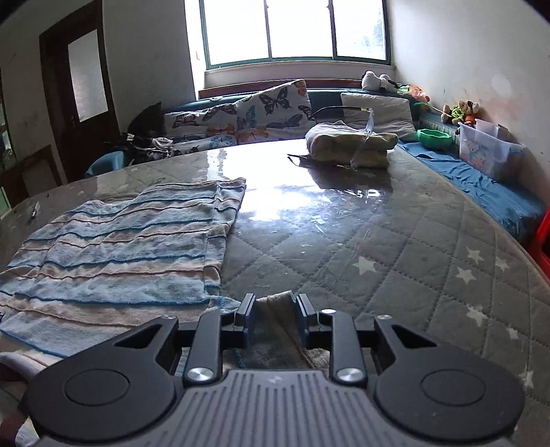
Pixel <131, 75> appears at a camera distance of 1.62 m.
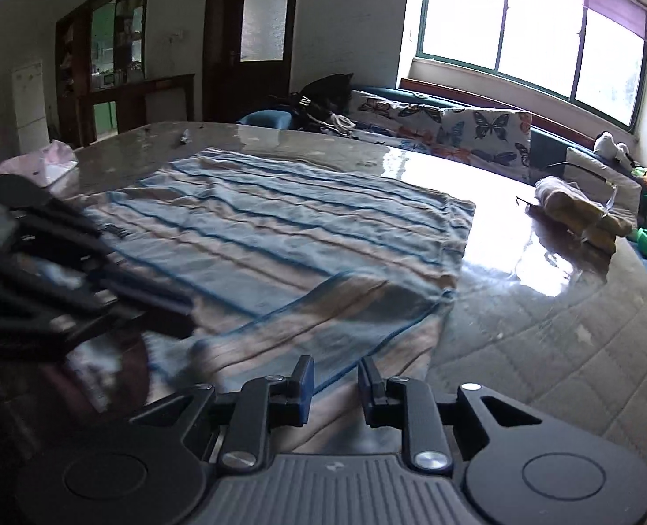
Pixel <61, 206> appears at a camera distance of 0.14 m.
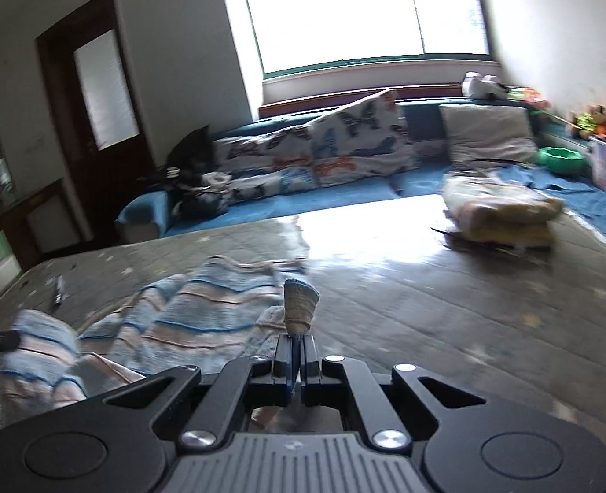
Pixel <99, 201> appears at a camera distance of 2.50 m.
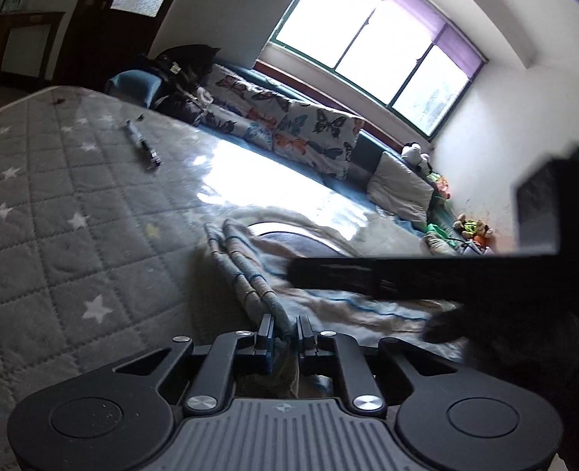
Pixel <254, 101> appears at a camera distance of 1.71 m.
